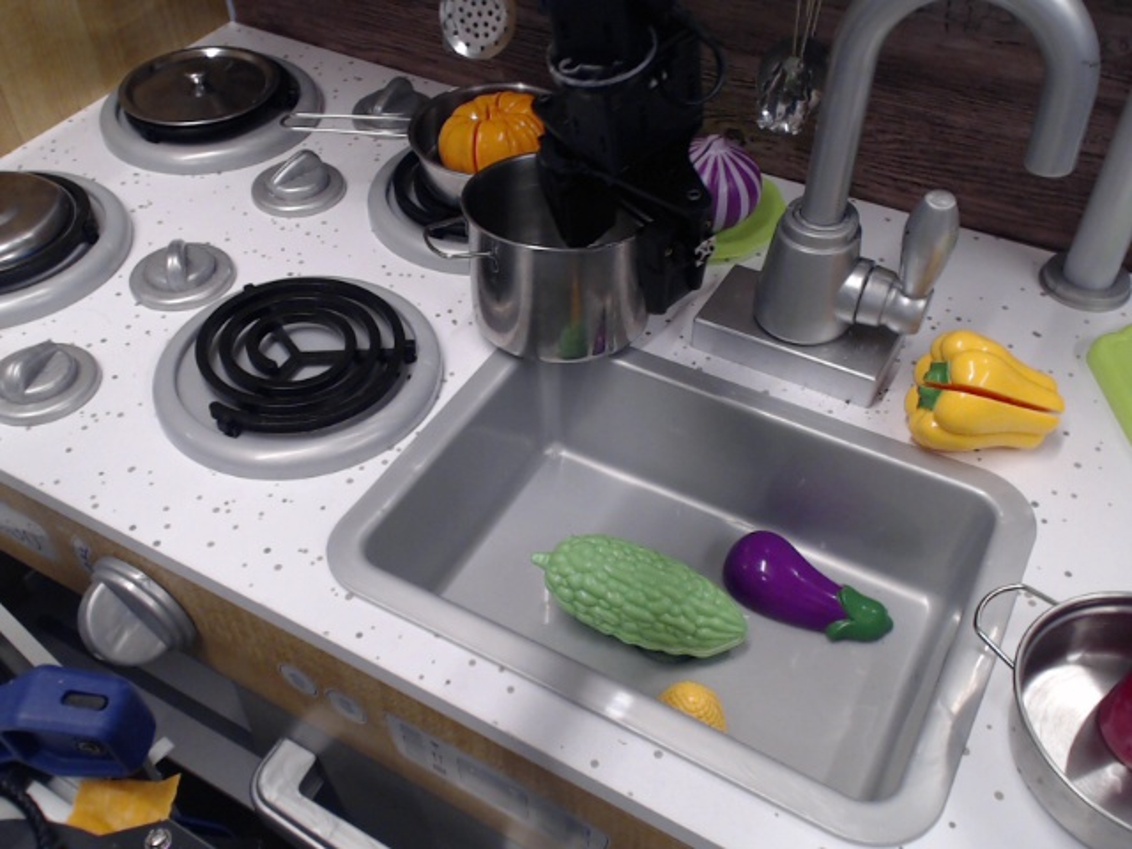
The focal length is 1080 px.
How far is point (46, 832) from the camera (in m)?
0.264
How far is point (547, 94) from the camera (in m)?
0.452
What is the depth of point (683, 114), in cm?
41.8
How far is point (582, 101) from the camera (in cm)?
40.1
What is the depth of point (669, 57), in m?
0.392
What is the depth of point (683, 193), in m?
0.409
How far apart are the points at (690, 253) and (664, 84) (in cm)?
6.5
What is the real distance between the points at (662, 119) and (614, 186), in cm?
4.0
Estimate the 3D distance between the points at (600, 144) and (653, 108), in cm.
2.4
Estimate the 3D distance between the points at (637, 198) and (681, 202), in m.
0.034
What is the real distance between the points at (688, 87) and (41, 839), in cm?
32.4
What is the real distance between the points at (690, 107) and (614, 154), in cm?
3.8
